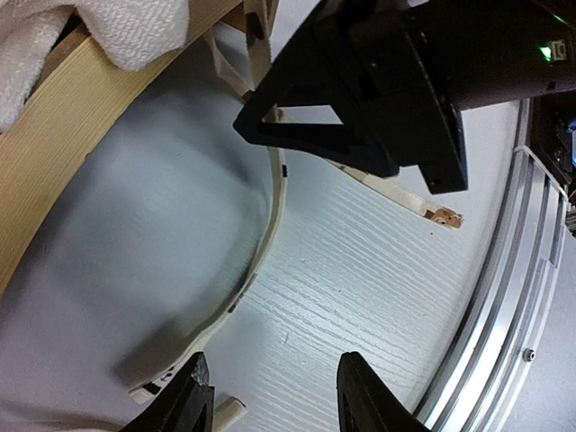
Input: What's the as-the-crow-flies distance from point column 466, row 78 to the thin curved wood strip at column 275, row 209? A rough figure will do.
Output: 122 mm.
Input: In the actual world, point column 29, row 180 is how far from point column 466, row 379? A rough figure will do.
Output: 269 mm.
Input: From this vantage point, how far off is point column 29, row 180? A rough figure will do.
Output: 88 mm.
Input: Of point column 193, row 172 and point column 466, row 78, which sits deeper in the scene?
Output: Point column 193, row 172.
Input: Estimate how far point column 79, row 337 lies from point column 193, row 172 in the physical scene. A rough figure will do.
Output: 120 mm.
Input: Estimate how far from the lens the thin curved wood strip at column 275, row 209 is. A rough figure will do.
Output: 175 mm.
Input: How far from the camera would you say point column 466, row 379 is? A rough figure will do.
Output: 164 mm.
Input: How far is point column 336, row 229 beyond point column 72, row 56 as seen from the camera? A rough figure will do.
Output: 106 mm.
